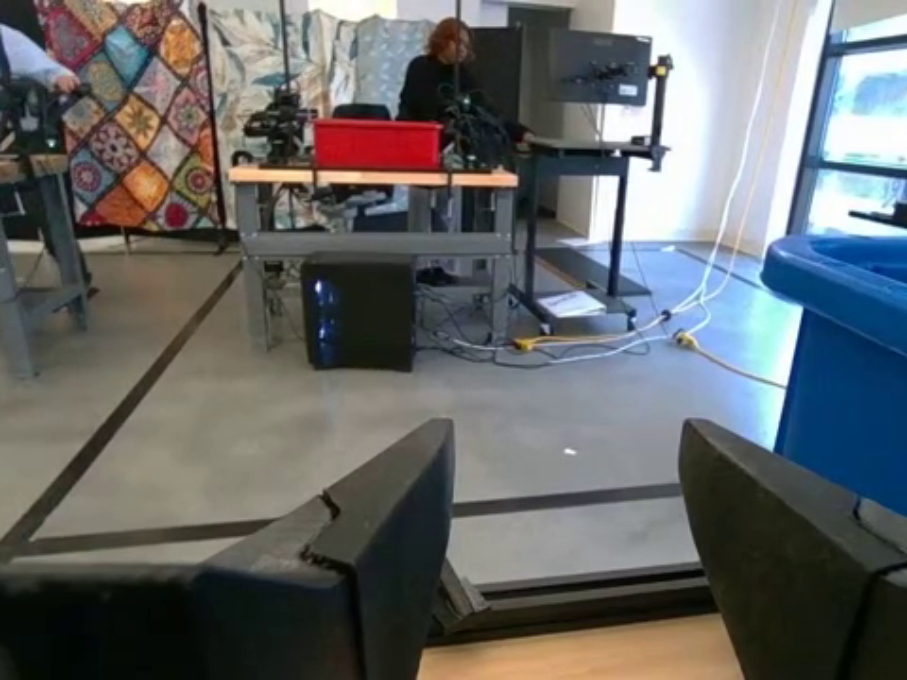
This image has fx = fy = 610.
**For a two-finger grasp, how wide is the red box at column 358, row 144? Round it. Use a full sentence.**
The real-world width of the red box at column 358, row 144 is close to 20 cm.

